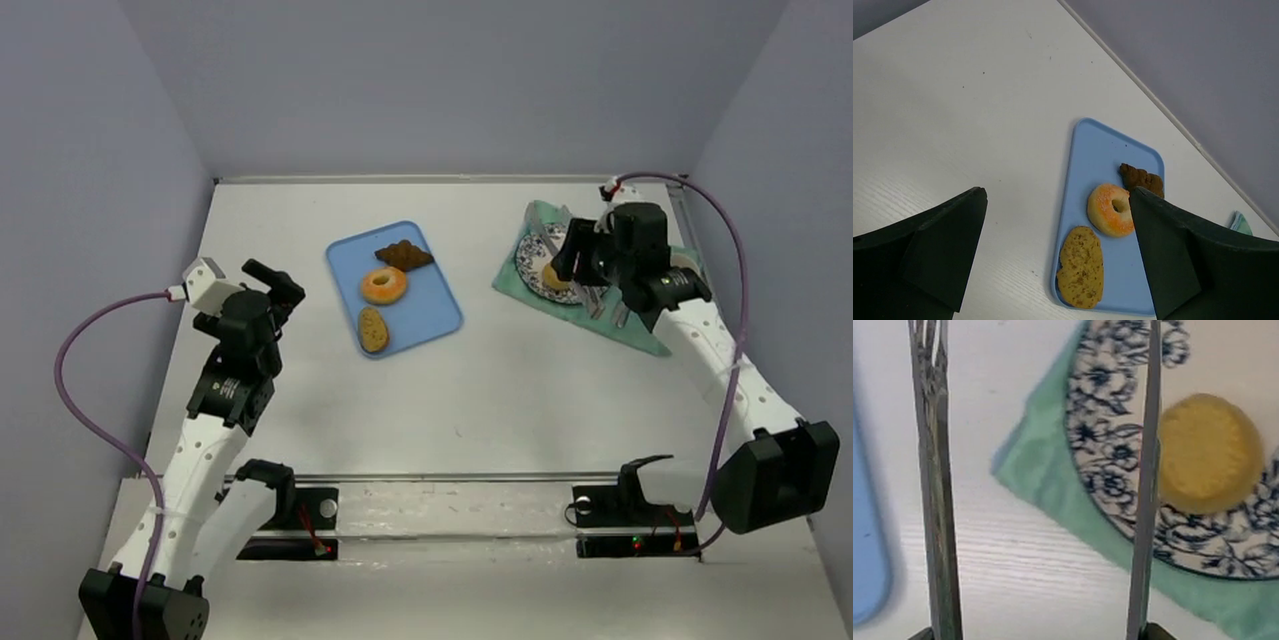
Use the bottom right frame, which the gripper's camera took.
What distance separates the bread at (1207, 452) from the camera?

29.6 centimetres

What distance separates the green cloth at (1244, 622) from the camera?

32.6 centimetres

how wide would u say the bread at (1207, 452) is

5.4 centimetres

